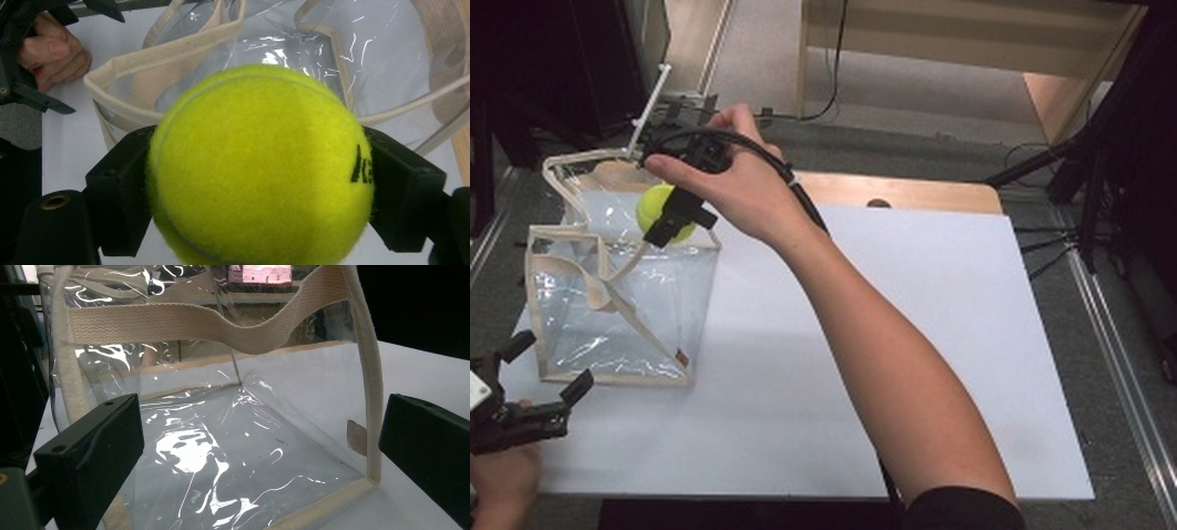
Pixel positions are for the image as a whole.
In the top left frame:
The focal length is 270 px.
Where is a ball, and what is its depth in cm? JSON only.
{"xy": [259, 177], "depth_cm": 6.8}
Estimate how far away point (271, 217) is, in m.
0.067
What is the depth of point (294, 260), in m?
0.067
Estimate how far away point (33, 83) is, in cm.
26.2
